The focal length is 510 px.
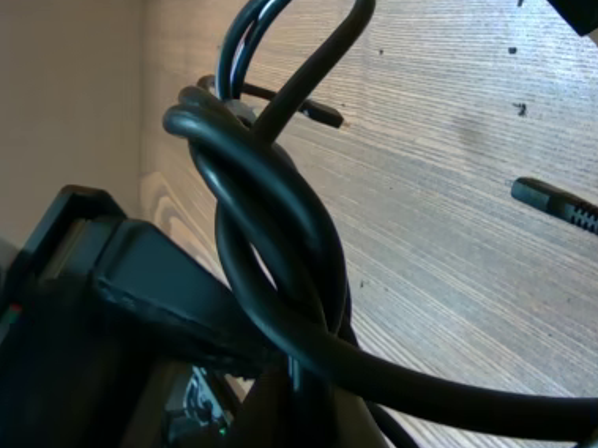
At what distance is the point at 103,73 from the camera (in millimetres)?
883

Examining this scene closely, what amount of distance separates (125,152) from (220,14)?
0.450 m

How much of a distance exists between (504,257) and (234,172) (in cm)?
22.2

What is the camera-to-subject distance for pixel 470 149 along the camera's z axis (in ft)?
0.925

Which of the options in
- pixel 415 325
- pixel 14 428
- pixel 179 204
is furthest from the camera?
pixel 179 204

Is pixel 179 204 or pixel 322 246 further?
pixel 179 204

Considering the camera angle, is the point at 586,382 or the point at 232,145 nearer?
the point at 232,145

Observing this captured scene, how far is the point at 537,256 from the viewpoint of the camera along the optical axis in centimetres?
25.2

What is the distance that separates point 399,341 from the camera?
1.151 feet

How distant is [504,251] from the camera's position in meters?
0.269

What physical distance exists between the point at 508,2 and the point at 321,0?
0.600 feet

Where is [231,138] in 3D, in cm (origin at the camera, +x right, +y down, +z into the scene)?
(-1.1, -1.4, 8.2)

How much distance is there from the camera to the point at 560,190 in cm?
23.7

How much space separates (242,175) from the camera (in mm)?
83

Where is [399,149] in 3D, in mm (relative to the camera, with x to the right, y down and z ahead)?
(66, -49, 333)

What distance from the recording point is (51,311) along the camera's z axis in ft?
0.426

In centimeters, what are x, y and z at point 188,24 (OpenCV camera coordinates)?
(-14.8, -26.9, 67.9)

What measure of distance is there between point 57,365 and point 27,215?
89.2 centimetres

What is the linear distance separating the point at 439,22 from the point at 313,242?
0.257m

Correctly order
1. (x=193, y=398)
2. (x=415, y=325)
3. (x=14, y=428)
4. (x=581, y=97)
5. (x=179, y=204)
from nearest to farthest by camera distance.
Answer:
(x=14, y=428) → (x=581, y=97) → (x=415, y=325) → (x=193, y=398) → (x=179, y=204)

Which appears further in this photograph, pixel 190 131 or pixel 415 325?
pixel 415 325

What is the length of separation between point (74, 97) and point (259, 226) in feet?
2.980

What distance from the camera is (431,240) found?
31.6cm
